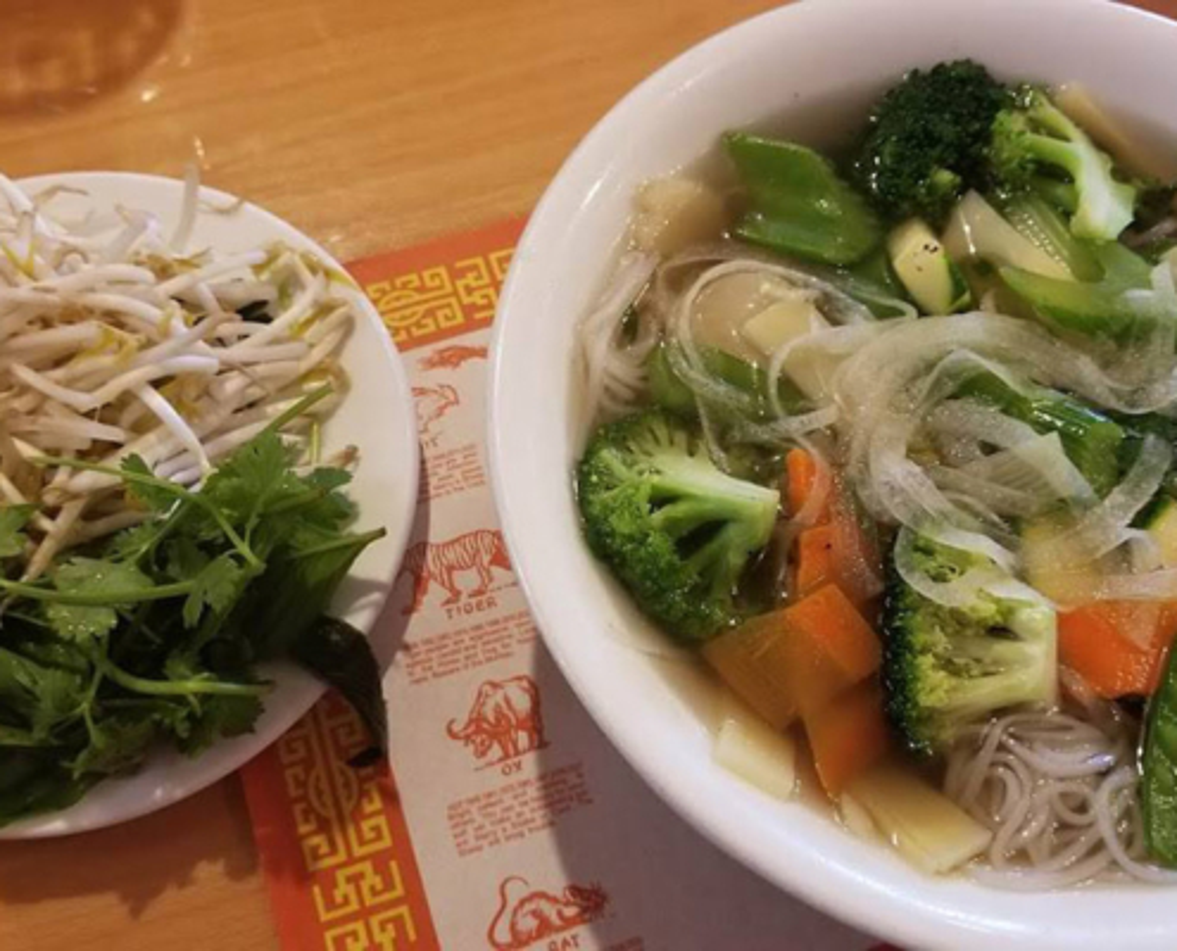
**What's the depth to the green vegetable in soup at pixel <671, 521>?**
The green vegetable in soup at pixel <671, 521> sits about 16.8 in away.

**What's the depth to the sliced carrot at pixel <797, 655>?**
The sliced carrot at pixel <797, 655> sits about 16.6 in away.

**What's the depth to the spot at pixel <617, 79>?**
The spot at pixel <617, 79> sits about 23.0 in away.

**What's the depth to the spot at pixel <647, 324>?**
The spot at pixel <647, 324> sits about 18.4 in away.

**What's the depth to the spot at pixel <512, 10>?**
The spot at pixel <512, 10> sits about 23.5 in away.

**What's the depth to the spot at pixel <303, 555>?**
The spot at pixel <303, 555> sits about 18.2 in away.

